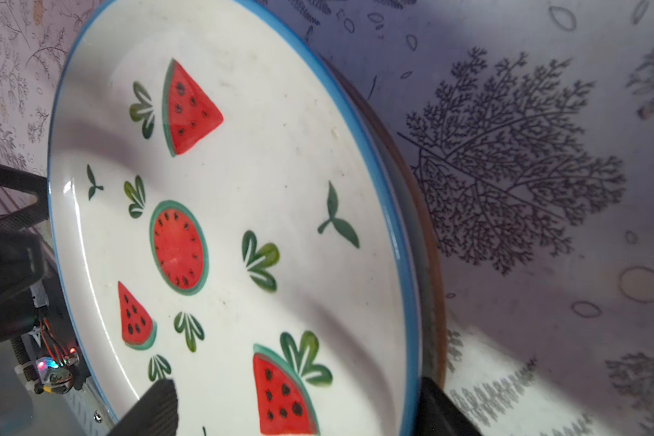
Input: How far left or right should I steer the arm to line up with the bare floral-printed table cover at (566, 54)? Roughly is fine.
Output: Right 75 millimeters.
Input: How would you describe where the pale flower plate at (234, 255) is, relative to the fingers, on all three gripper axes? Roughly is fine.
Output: Left 21 millimeters; up 9 millimeters; forward 51 millimeters.
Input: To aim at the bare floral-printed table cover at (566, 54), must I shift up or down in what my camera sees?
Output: Up.
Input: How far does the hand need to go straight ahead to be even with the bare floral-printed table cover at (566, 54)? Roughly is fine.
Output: 39 millimeters.
